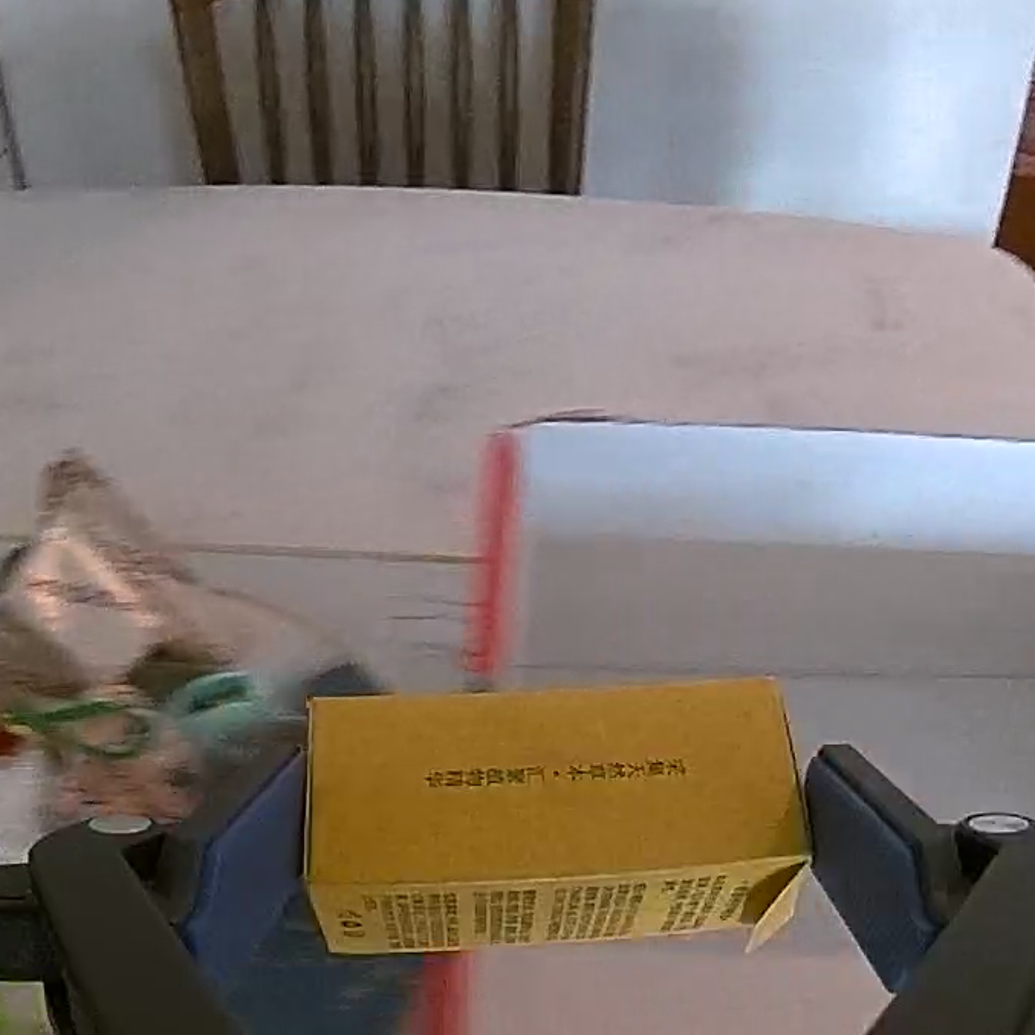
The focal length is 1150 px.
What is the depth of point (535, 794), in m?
0.141
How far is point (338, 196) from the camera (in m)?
0.658
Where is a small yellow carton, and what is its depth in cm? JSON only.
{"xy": [557, 820], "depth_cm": 13.8}
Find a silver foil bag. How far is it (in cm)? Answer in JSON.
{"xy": [98, 575], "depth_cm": 37.3}
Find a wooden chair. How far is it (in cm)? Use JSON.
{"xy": [389, 55], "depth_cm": 119.0}
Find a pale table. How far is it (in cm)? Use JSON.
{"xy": [266, 330], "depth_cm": 56.0}
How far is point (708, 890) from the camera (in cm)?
14.0
